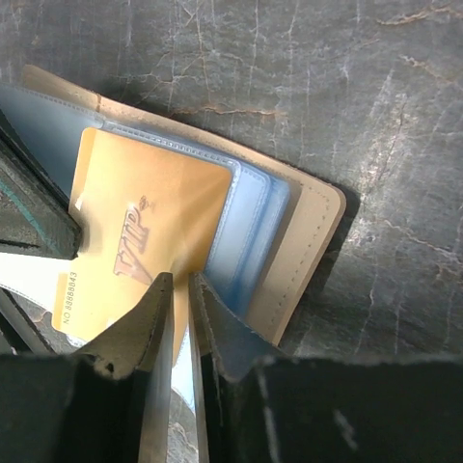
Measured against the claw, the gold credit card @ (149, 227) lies left.
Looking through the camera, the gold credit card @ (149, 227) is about 6 inches away.
